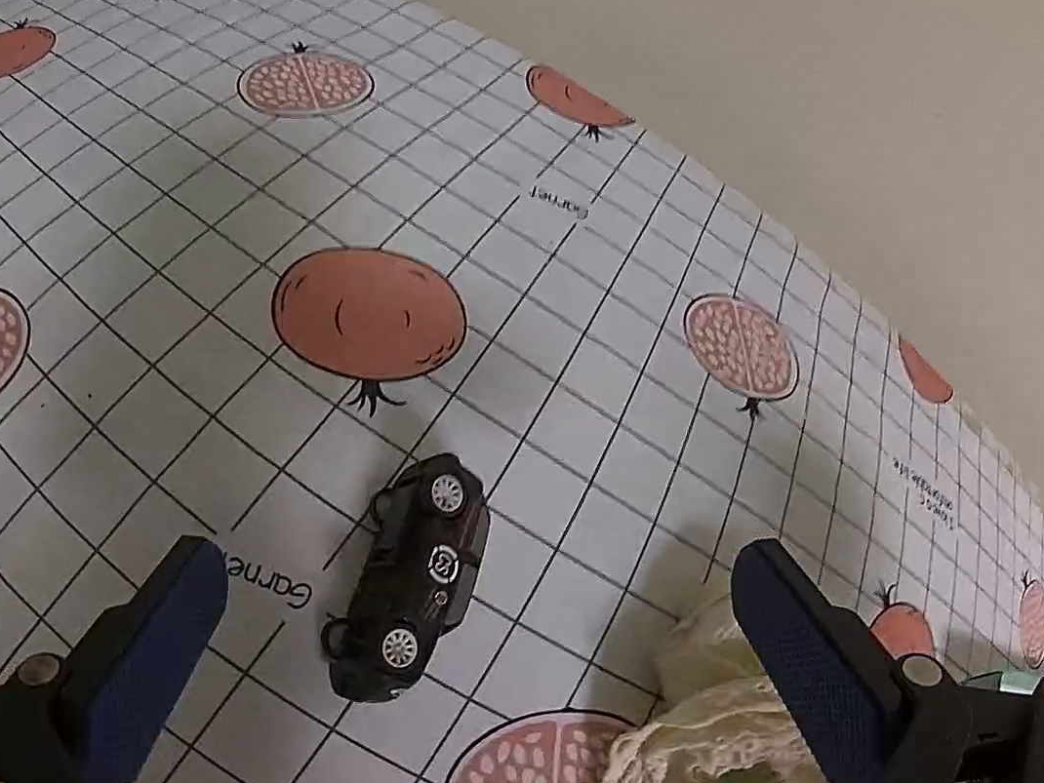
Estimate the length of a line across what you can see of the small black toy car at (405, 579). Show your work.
Actual size ≈ 3.0 cm
Opposite edges: (366, 564), (468, 603)
Apparent size = √((468 − 366)² + (603 − 564)²) = 109 px
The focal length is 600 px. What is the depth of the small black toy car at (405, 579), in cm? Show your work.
Depth = focal length × actual size / apparent size = 600 × 3.0 / 109 = 16.5 cm
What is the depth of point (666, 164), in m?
0.325
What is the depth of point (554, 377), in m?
0.229
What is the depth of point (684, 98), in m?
0.341
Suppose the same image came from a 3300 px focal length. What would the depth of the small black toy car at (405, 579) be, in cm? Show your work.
Depth = focal length × actual size / apparent size = 3300 × 3.0 / 109 = 90.8 cm
